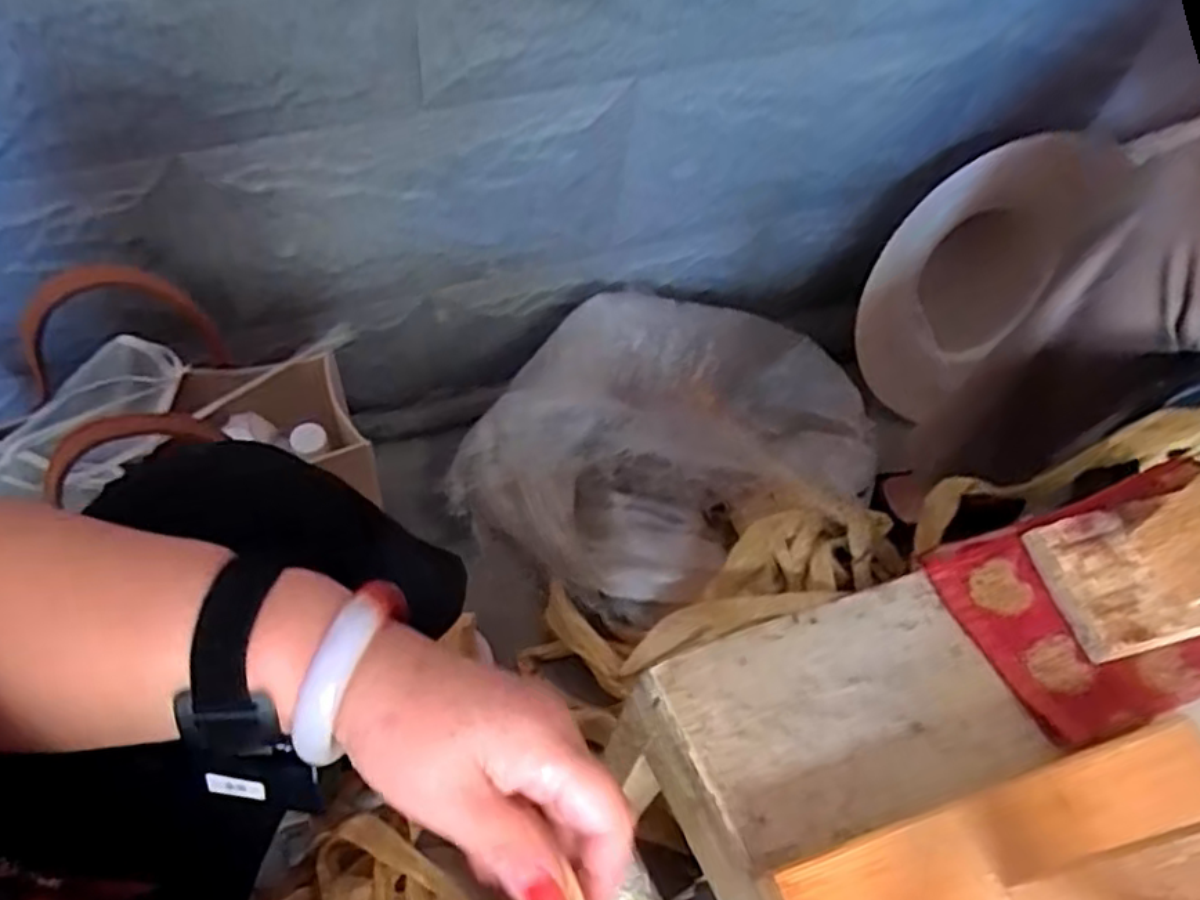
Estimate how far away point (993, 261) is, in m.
0.942
